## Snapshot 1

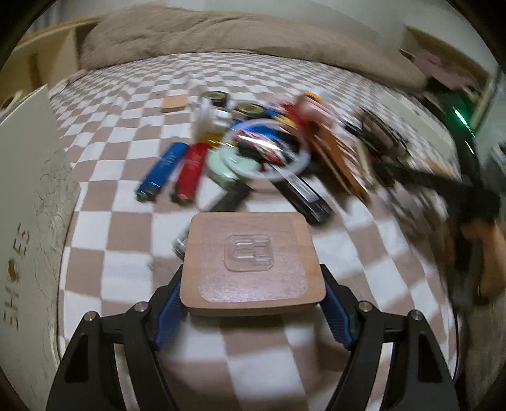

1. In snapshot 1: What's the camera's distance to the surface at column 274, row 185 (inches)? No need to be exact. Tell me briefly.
Close to 7 in.
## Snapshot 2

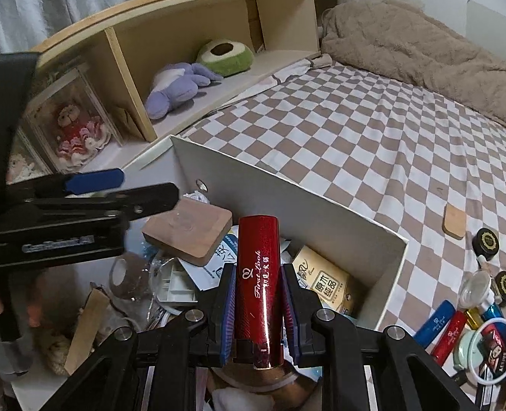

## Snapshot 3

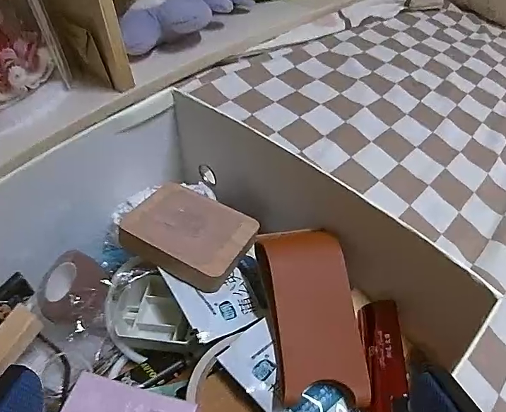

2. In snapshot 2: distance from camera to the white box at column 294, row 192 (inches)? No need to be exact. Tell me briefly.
Depth: 7 in.
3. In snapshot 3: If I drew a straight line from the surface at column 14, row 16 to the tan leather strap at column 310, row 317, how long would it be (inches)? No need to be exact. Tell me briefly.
Somewhere around 19 in.
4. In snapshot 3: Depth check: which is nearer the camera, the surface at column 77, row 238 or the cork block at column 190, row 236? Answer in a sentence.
That would be the cork block at column 190, row 236.
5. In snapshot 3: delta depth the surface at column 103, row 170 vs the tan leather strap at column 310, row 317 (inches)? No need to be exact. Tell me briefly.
Around 3 in, I think.
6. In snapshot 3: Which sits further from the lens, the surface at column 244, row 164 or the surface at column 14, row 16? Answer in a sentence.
The farther one is the surface at column 14, row 16.
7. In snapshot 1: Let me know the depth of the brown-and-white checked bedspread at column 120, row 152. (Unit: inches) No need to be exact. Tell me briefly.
7 in from the camera.
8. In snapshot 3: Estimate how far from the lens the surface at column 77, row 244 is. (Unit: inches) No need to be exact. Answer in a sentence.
I'd estimate 13 in.
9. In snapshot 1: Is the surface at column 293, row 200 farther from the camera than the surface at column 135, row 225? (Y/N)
Y
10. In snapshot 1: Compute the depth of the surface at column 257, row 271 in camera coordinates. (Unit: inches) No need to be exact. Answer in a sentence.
Its depth is about 4 in.
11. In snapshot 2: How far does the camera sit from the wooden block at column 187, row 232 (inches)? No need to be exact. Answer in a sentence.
That's 8 in.
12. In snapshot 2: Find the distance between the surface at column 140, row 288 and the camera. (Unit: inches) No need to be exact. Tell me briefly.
Approximately 8 in.
